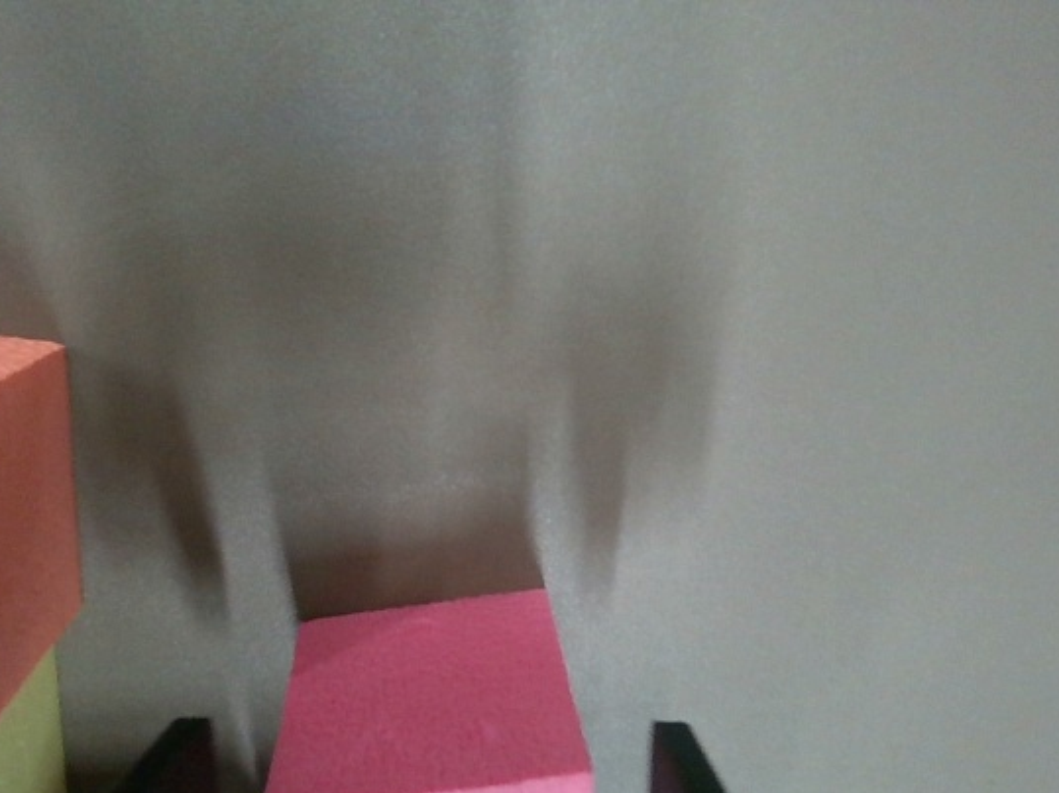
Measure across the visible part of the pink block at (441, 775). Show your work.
True size ≈ 5.5 cm
Edges: (268, 789), (590, 764)
Size in the image = √((590 - 268)² + (789 - 764)²) = 323 px
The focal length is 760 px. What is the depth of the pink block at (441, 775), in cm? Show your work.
Depth = focal length · true size / size in the image = 760 · 5.5 / 323 = 12.9 cm
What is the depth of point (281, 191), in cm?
14.5
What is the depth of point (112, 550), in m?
0.171
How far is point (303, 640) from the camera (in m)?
0.171
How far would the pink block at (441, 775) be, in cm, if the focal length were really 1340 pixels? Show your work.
Depth = focal length · true size / size in the image = 1340 · 5.5 / 323 = 22.8 cm
